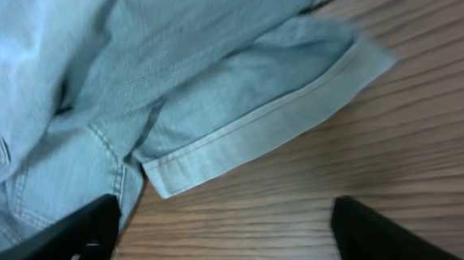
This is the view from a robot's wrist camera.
* **TCP correction for the denim garment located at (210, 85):** left 13 mm, then up 5 mm
* **the denim garment distance along gripper axis:** 127 mm
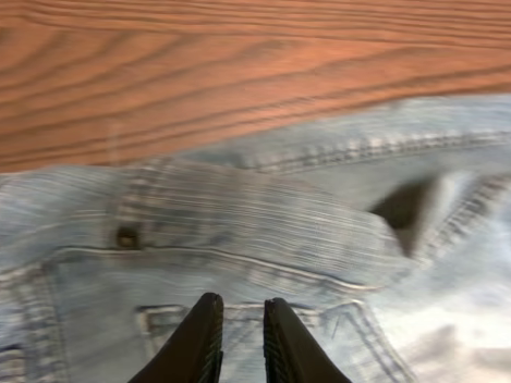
* **the denim garment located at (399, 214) distance along gripper axis:** 103 mm
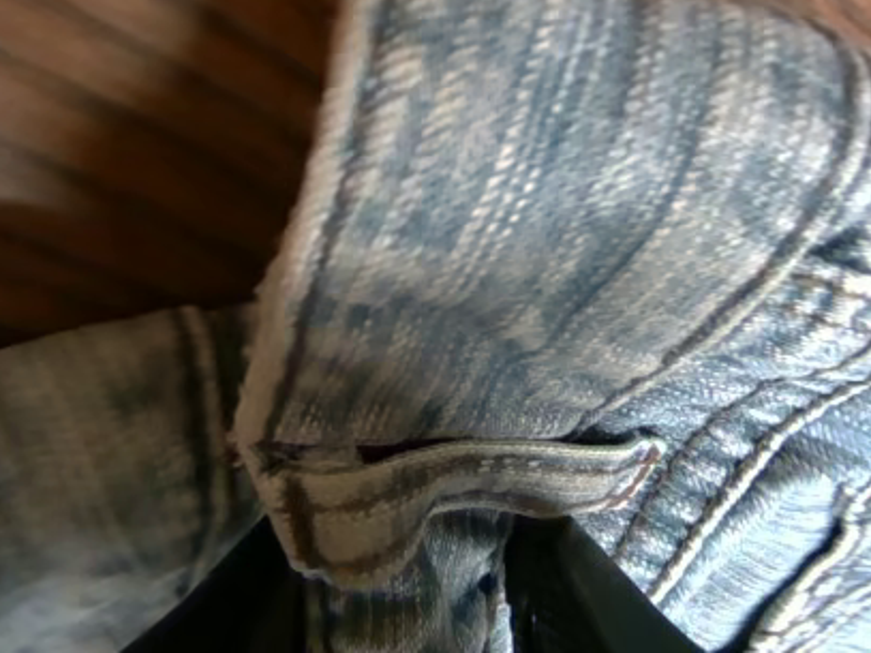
* **the denim garment located at (685, 300) distance along gripper axis:** 6 mm
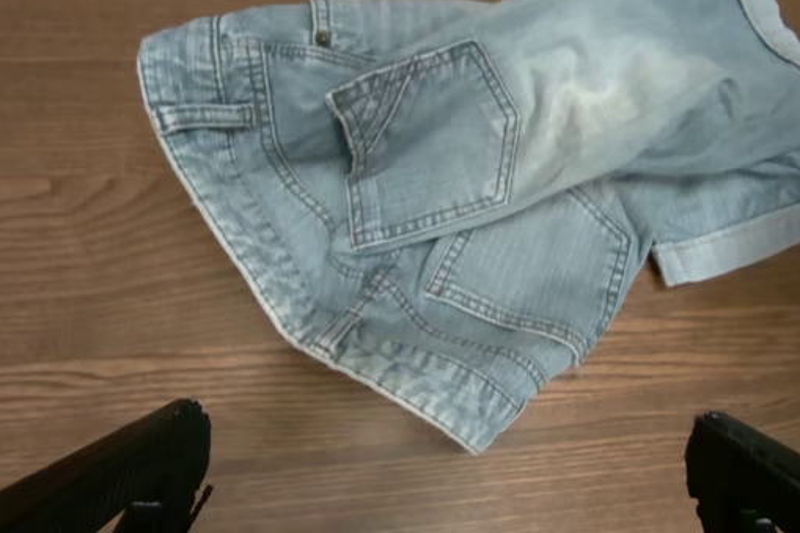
* **the denim garment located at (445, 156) distance along gripper axis:** 262 mm
